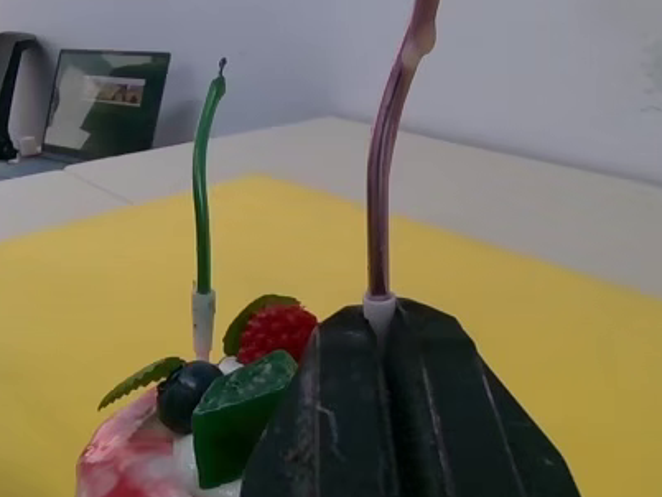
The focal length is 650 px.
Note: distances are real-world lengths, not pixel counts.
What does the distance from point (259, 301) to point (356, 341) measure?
0.226 feet

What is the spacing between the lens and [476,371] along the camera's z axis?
0.248ft

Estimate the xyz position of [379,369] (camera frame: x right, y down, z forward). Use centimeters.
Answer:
(0.6, 1.4, 7.6)

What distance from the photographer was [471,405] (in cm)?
7.0

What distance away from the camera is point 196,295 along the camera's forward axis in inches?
6.32

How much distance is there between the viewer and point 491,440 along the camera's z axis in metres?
0.066

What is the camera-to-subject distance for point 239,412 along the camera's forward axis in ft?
0.359

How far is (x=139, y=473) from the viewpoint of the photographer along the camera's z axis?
0.122m

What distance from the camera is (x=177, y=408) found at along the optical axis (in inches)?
4.89

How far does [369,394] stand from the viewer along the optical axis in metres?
0.070

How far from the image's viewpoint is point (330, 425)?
0.216ft

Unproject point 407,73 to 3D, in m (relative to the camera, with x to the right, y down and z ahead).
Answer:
(0.011, -0.025, 0.090)

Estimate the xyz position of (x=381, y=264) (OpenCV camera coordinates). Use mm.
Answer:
(8, 3, 104)
